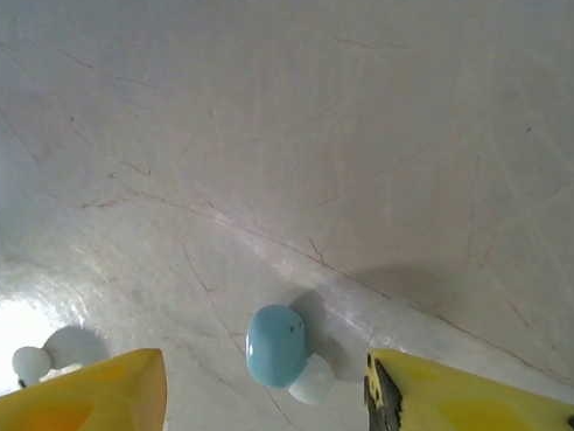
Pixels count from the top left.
Prompt: The surface at (128, 409) or the white earbud at (32, 362), farther from camera?
[A] the white earbud at (32, 362)
[B] the surface at (128, 409)
Response: [A] the white earbud at (32, 362)

Prompt: Estimate the camera's range to the surface at (540, 11).
[A] 21 cm
[B] 9 cm
[C] 14 cm
Response: [B] 9 cm

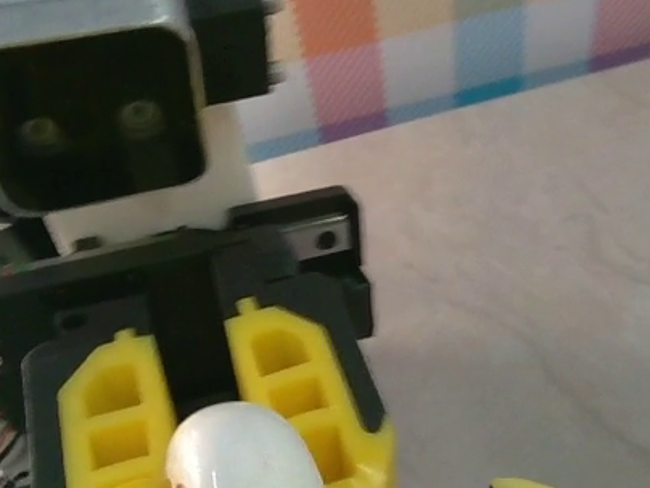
Prompt: The surface at (20, 177) or the surface at (502, 173), farther from camera?
[A] the surface at (20, 177)
[B] the surface at (502, 173)
Response: [B] the surface at (502, 173)

Prompt: Estimate the camera's range to the surface at (311, 301).
[A] 10 cm
[B] 14 cm
Response: [B] 14 cm

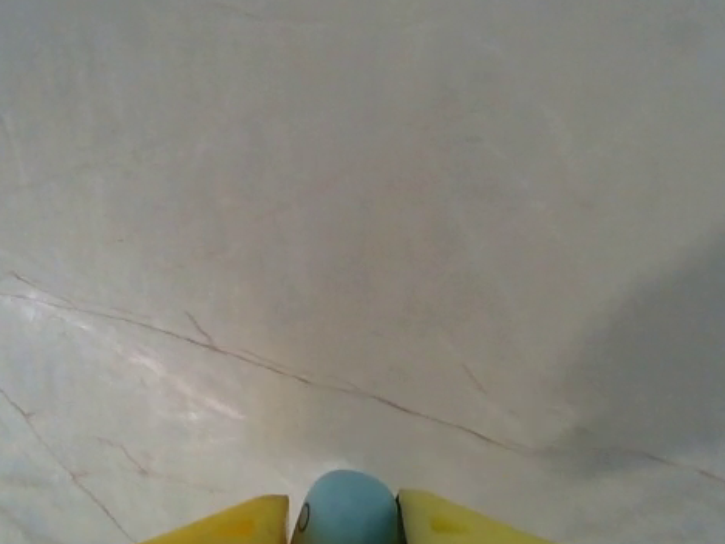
Prompt: Estimate the camera's range to the surface at (110, 501).
[A] 1 cm
[B] 5 cm
[C] 11 cm
[D] 2 cm
Response: [C] 11 cm

